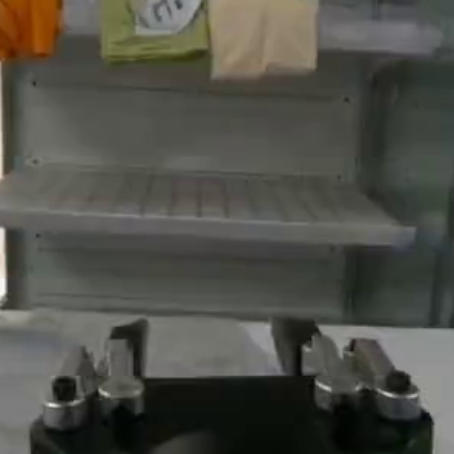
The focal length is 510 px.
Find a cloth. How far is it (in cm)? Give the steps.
Location: (263, 16)
Edge pixels: (210, 32), (316, 32)
Size in the image = 316 - 210 = 106 px
Actual size: about 18.6 cm
Distance = focal length * actual size / size in the image = 510 * 18.6 / 106 = 89.5 cm
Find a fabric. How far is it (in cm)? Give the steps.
Location: (154, 13)
Edge pixels: (101, 21), (206, 21)
Size in the image = 206 - 101 = 105 px
Actual size: about 18.1 cm
Distance = focal length * actual size / size in the image = 510 * 18.1 / 105 = 87.9 cm
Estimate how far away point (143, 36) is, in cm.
88.0
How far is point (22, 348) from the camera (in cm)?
40.3
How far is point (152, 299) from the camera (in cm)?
139.5
